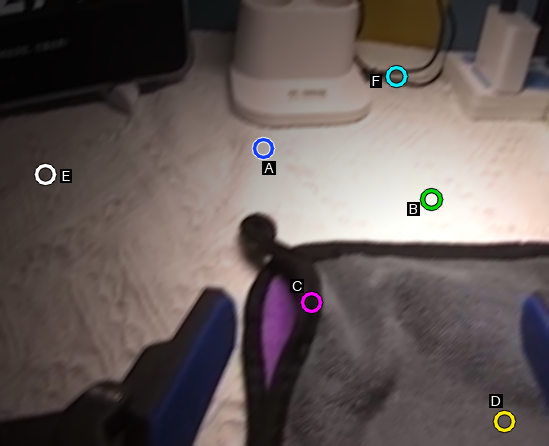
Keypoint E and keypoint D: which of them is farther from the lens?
keypoint E
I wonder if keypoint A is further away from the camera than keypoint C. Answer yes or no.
Yes.
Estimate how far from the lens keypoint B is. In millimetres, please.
285
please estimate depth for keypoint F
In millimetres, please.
392
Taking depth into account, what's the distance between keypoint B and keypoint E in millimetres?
243
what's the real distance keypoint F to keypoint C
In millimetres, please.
262
